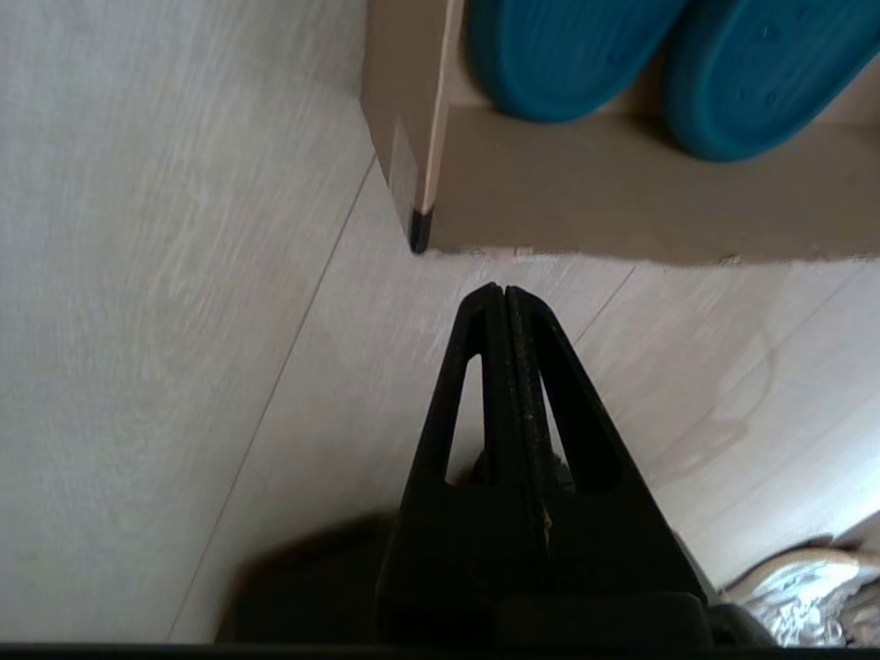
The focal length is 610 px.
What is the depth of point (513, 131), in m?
0.284
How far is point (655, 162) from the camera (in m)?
0.286
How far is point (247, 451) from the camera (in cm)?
44.7
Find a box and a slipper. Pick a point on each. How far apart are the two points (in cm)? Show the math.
Box: pixel (588, 186), depth: about 26.1 cm
Slipper: pixel (564, 44), depth: about 26.4 cm
Offset in the image plane: about 6.4 cm
Depth offset = 26.4 - 26.1 = 0.3 cm
Distance = sqrt(offset in the image plane^2 + depth offset^2) = sqrt(6.4^2 + 0.3^2) = 6.4 cm
